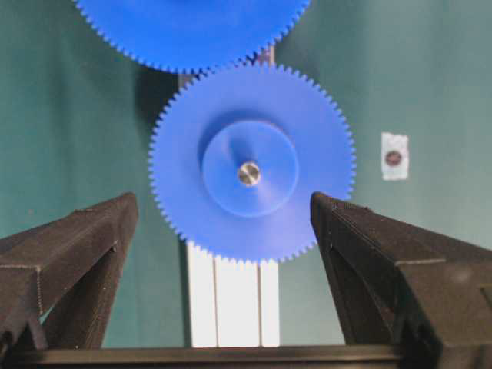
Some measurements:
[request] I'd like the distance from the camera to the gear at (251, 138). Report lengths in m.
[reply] The camera is 0.275m from the gear at (251, 138).
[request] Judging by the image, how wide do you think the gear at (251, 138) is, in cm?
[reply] Looks like 12.0cm.
